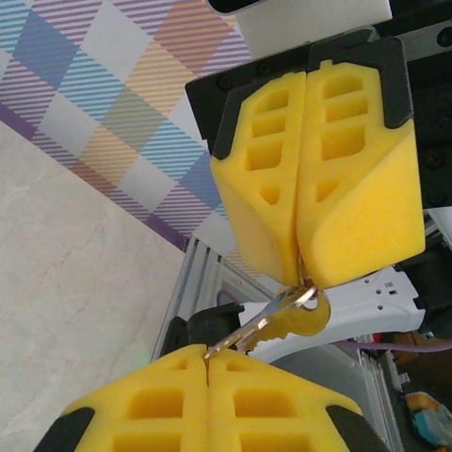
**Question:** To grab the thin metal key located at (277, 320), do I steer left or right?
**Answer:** right

